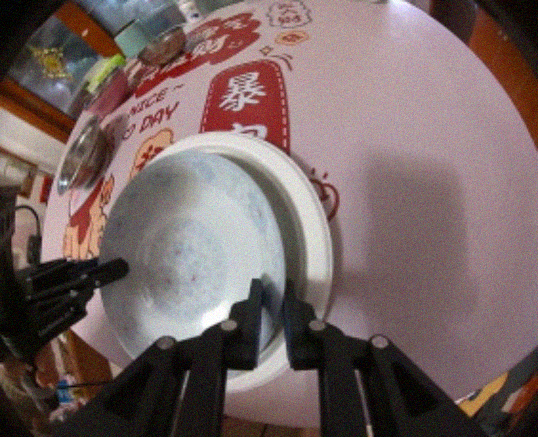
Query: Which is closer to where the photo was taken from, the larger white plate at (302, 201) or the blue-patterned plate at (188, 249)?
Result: the larger white plate
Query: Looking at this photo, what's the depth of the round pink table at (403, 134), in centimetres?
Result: 14.2 cm
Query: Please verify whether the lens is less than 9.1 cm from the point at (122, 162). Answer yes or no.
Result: no
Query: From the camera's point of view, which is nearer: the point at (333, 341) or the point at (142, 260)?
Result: the point at (333, 341)
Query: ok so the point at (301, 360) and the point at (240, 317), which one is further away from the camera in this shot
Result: the point at (240, 317)
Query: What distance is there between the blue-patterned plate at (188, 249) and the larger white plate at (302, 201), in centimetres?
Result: 9.5 cm
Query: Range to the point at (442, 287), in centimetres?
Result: 11.4 cm
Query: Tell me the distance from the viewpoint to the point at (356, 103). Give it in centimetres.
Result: 15.8 cm
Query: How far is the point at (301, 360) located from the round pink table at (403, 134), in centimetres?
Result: 19.1 cm
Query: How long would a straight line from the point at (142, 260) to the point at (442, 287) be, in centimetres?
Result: 25.8 cm
